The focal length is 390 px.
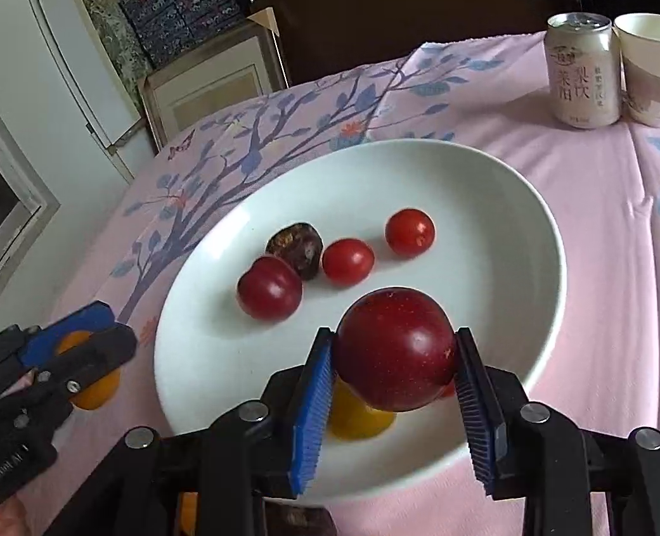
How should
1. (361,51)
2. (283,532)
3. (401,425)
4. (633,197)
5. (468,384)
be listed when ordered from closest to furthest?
(468,384), (283,532), (401,425), (633,197), (361,51)

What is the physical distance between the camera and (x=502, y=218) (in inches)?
8.46

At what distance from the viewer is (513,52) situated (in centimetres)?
38.0

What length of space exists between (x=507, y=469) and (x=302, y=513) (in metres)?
0.123

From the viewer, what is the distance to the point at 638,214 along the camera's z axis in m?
0.186

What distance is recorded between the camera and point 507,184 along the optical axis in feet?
0.705

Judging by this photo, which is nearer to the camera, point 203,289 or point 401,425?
point 401,425

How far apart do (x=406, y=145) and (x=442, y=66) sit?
21.7cm

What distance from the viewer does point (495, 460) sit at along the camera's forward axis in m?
0.066

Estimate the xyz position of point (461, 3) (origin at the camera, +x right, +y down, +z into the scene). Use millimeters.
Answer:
(317, -692, 807)

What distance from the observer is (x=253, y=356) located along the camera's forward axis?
9.53 inches

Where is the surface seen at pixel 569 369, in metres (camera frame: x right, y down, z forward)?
(0.113, 0.051, 0.158)

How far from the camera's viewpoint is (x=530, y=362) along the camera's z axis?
141 millimetres

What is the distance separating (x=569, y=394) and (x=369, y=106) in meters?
0.366

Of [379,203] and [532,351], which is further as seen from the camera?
[379,203]

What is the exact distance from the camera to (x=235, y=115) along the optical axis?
57.0 centimetres

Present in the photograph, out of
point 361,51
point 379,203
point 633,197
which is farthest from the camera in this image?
point 361,51

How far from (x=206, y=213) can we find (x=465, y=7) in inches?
34.65

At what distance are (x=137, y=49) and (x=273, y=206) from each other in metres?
1.502

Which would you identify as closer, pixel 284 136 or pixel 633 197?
pixel 633 197

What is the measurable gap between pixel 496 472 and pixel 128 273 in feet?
1.410

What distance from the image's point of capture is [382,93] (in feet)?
1.391

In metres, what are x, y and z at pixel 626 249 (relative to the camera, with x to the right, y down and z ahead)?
(0.169, -0.008, 0.178)
